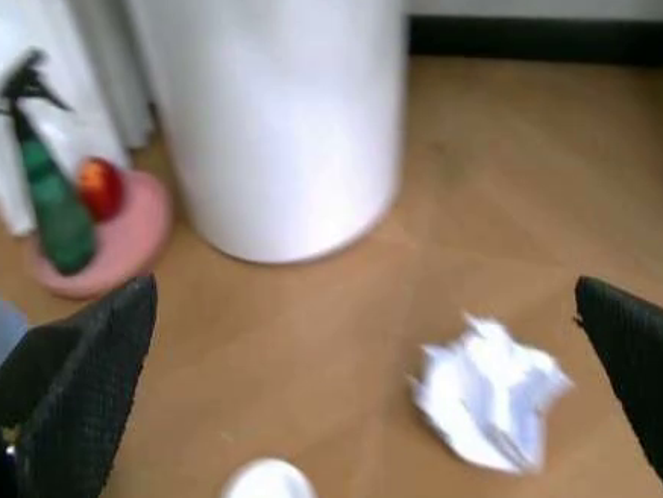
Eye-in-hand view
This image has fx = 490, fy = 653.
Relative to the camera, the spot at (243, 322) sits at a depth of 64.8 cm.
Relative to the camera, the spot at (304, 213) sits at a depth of 65.6 cm.
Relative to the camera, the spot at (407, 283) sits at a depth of 66.1 cm.
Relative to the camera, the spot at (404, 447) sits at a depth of 52.1 cm.
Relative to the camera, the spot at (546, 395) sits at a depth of 49.9 cm.
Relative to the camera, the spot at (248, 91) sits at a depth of 56.8 cm.
